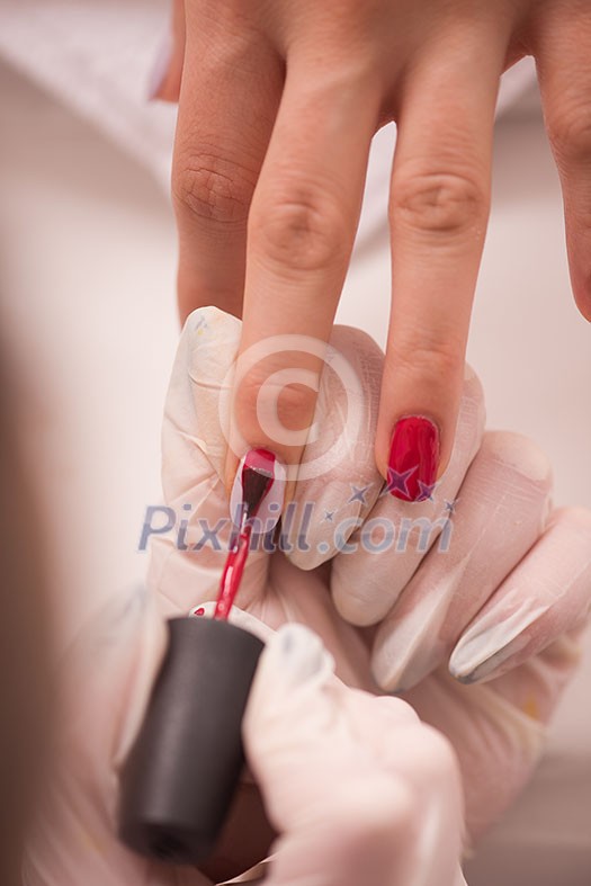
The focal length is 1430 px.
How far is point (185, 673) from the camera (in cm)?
20.7
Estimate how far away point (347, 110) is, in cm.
25.5
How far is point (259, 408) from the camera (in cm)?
24.9
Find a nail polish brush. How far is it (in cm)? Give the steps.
Pixel: (197, 709)
Endpoints: (160, 858), (265, 449)
Size in pixels = √((265 - 160)² + (858 - 449)²) = 422 px
Actual size ≈ 6.0 cm
Distance = focal length · actual size / size in pixels = 1430 · 6.0 / 422 = 20.3 cm
